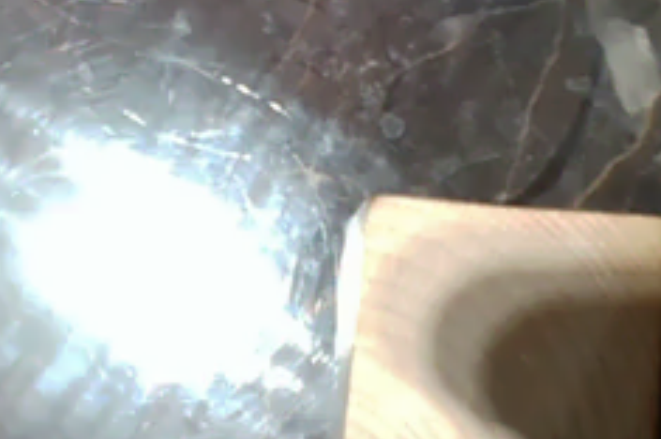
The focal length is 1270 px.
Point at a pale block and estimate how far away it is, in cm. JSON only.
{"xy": [499, 296], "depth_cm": 19.6}
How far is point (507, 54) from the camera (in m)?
0.247
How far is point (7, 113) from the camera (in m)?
0.250
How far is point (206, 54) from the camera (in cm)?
24.9
